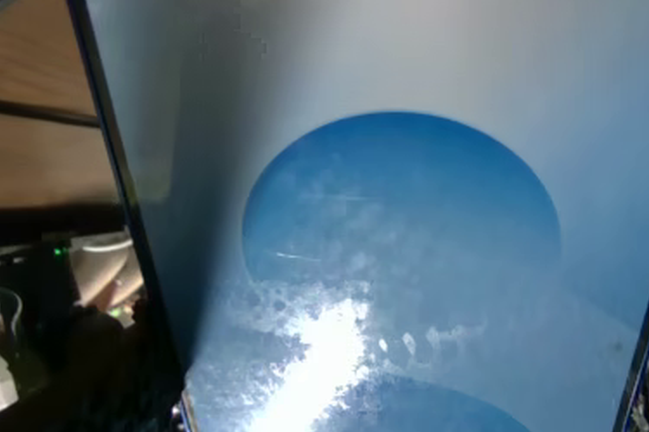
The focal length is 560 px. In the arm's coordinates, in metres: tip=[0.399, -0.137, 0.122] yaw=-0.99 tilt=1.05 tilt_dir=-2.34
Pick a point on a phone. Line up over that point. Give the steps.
Phone: pixel (411, 42)
Where the gripper would land: (400, 347)
Offset right in the picture ~ 0.016 m
Offset up in the picture ~ 0.036 m
Picture right, in the arm's axes = (cos(yaw), sin(yaw)) = (cos(-0.99), sin(-0.99)) = (0.549, -0.836)
Picture up, in the arm's axes = (-sin(yaw), cos(yaw)) = (0.836, 0.549)
Move = offset right * picture right + offset up * picture up = 0.016 * (0.549, -0.836) + 0.036 * (0.836, 0.549) = (0.039, 0.006) m
New position = tip + move = (0.399, -0.137) + (0.039, 0.006) = (0.438, -0.131) m
Length of the move = sqrt(0.039**2 + 0.006**2) = 0.039 m
Lined up before moving (within 0.02 m)? 0.039 >= 0.02, so no
